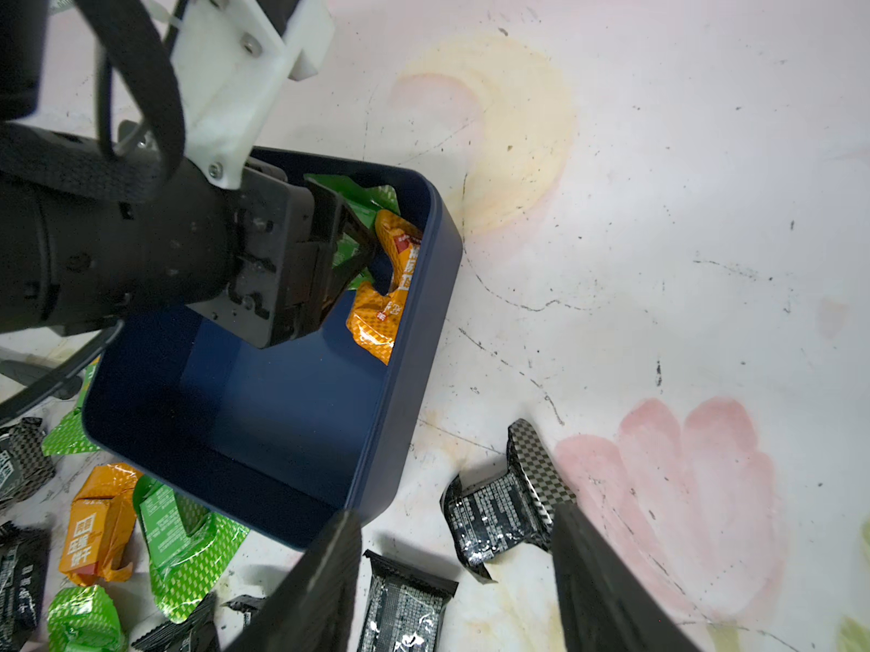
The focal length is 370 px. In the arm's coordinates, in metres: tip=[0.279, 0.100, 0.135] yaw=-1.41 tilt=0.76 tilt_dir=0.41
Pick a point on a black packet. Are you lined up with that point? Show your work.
Black packet: pixel (500, 506)
Spot straight below the gripper: (498, 478)
Offset right in the image ≈ 0.001 m
Offset up in the image ≈ -0.012 m
Image right, in the arm's axes = (cos(yaw), sin(yaw)) = (cos(-1.41), sin(-1.41)) = (0.160, -0.987)
Image up, in the arm's axes = (-sin(yaw), cos(yaw)) = (0.987, 0.160)
Move = offset right × image right + offset up × image up = 0.001 × (0.160, -0.987) + (-0.012) × (0.987, 0.160) = (-0.012, -0.003) m
Target = tip + move = (0.279, 0.100) + (-0.012, -0.003) = (0.267, 0.097) m
Length of the move = √((-0.012)² + (-0.003)²) = 0.012 m
Lined up (within 0.02 m)? 0.012 < 0.02, so yes
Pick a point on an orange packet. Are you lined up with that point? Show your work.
Orange packet: pixel (382, 315)
Spot straight below the gripper: (498, 478)
Offset right in the image ≈ -0.064 m
Offset up in the image ≈ 0.082 m
Image right, in the arm's axes = (cos(yaw), sin(yaw)) = (cos(-1.41), sin(-1.41)) = (0.160, -0.987)
Image up, in the arm's axes = (-sin(yaw), cos(yaw)) = (0.987, 0.160)
Move = offset right × image right + offset up × image up = -0.064 × (0.160, -0.987) + 0.082 × (0.987, 0.160) = (0.071, 0.076) m
Target = tip + move = (0.279, 0.100) + (0.071, 0.076) = (0.350, 0.176) m
Length of the move = √(0.071² + 0.076²) = 0.104 m
Lined up (within 0.02 m)? 0.104 ≥ 0.02, so no
